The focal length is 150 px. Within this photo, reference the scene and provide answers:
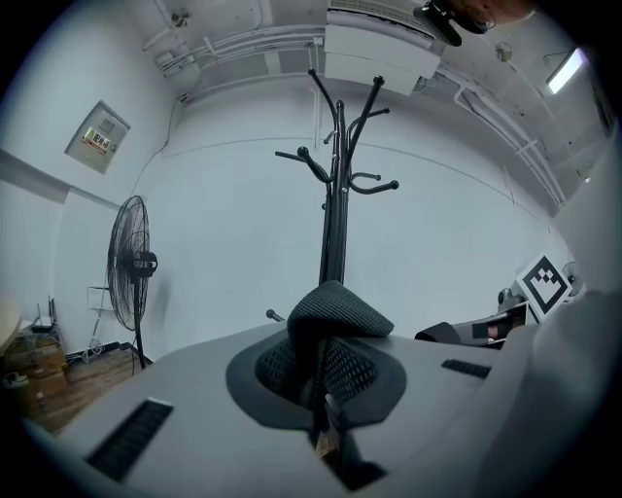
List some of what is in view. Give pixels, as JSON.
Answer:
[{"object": "standing fan", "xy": [131, 263]}, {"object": "black mesh shoulder strap", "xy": [331, 317]}]

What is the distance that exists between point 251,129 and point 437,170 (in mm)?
1741

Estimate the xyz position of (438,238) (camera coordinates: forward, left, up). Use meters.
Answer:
(0.893, -0.946, 0.061)

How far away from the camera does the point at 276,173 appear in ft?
3.27

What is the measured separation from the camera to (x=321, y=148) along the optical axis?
40.66 inches

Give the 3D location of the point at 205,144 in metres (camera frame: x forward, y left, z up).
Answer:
(1.101, 1.046, 1.019)

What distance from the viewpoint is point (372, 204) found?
37.10 inches

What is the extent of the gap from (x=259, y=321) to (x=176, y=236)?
3.109ft

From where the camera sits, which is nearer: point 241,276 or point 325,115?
point 241,276

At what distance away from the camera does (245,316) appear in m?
0.83

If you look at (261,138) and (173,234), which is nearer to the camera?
(173,234)

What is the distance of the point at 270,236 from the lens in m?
0.91

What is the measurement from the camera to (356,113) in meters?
1.12

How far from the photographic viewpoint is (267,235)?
0.92m

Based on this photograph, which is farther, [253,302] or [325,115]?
[325,115]

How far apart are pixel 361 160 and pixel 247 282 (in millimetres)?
1201

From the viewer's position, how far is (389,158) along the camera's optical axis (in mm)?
1016

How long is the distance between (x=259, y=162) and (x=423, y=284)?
4.876ft
